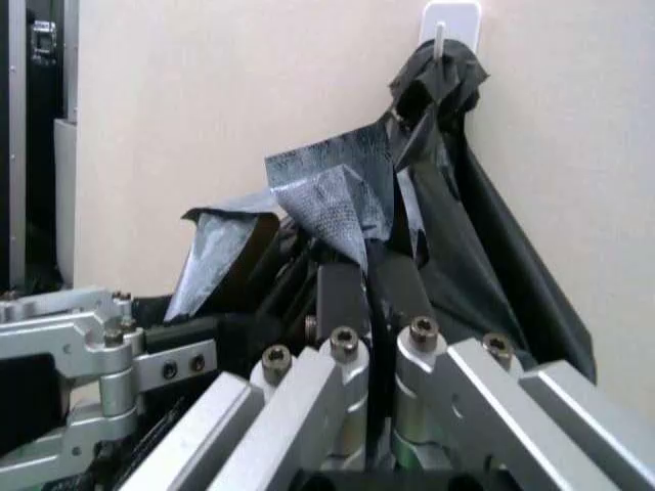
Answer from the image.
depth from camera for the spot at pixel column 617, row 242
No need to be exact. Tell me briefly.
It's roughly 248 mm from the lens.
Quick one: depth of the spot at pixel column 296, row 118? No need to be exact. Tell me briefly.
Roughly 373 mm.
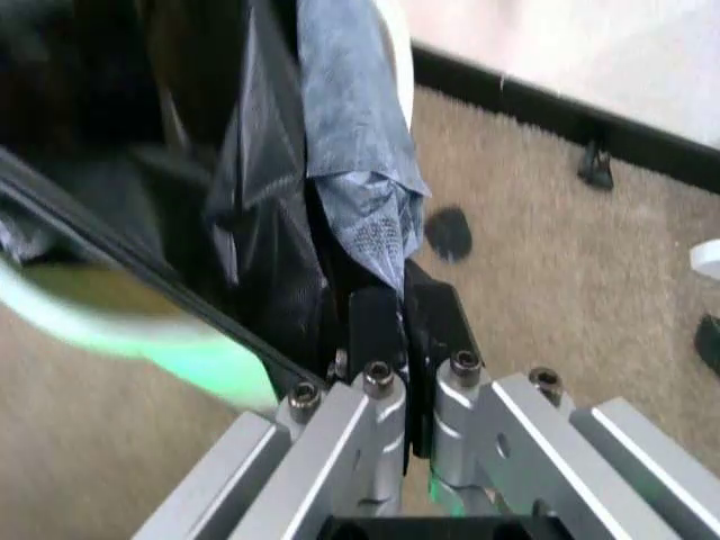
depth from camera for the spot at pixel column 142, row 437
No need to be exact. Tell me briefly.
It's roughly 392 mm from the lens.
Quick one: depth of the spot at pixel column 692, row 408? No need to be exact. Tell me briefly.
Roughly 422 mm.
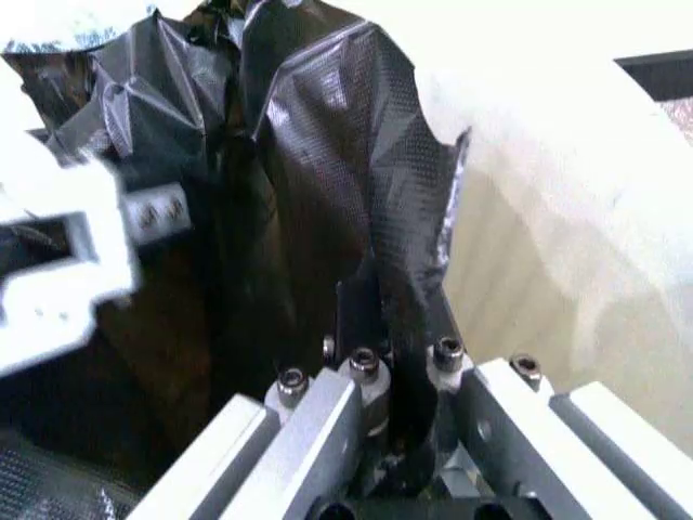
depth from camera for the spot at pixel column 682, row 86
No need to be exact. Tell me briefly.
It's roughly 426 mm from the lens.
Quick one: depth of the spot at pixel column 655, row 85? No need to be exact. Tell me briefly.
Roughly 425 mm.
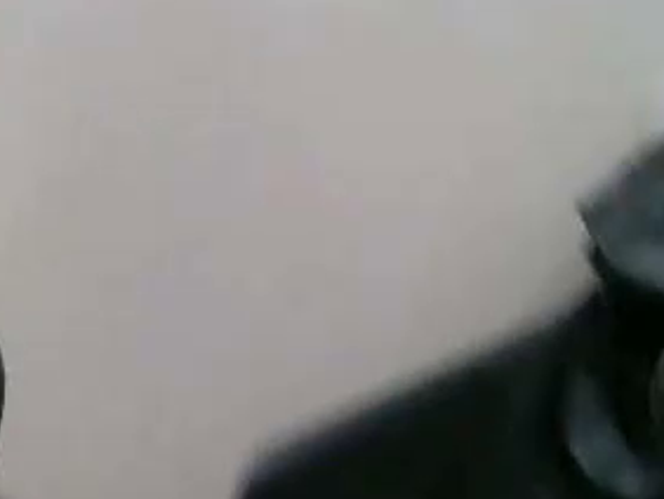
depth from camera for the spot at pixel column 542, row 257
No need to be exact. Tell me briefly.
It's roughly 385 mm from the lens.
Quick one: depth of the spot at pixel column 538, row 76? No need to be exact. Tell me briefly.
Roughly 406 mm.
